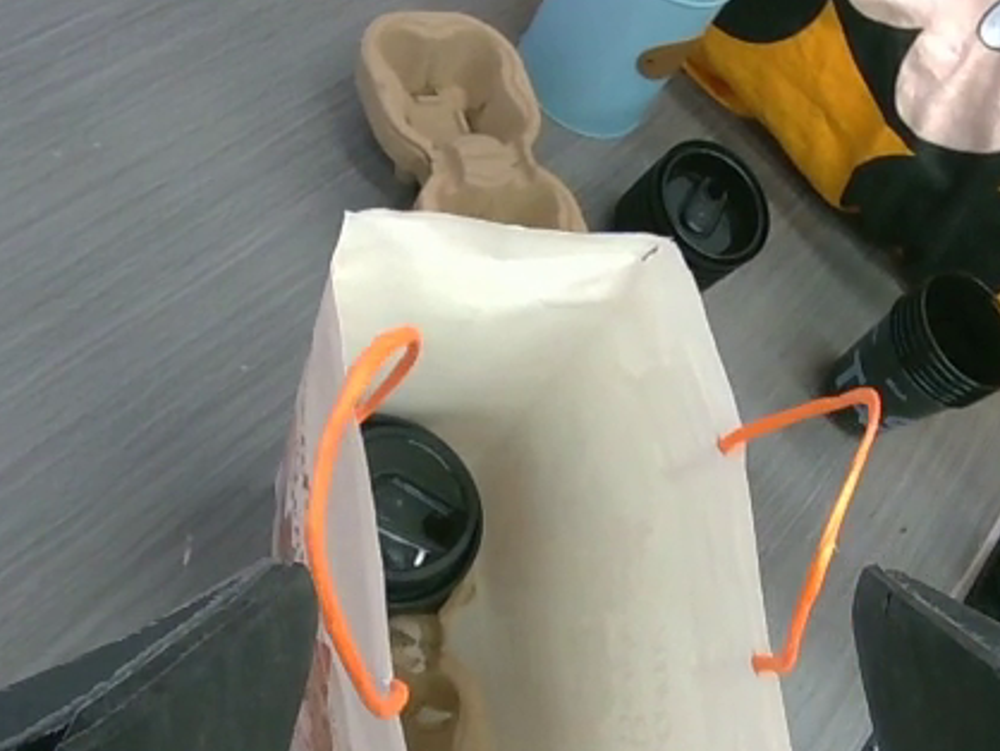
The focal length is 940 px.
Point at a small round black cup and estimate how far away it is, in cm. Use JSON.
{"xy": [699, 197], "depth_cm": 64.1}
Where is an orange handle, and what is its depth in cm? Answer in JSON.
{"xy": [769, 663], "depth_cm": 28.7}
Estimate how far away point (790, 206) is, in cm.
76.5
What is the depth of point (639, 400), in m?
0.36
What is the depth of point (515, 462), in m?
0.47
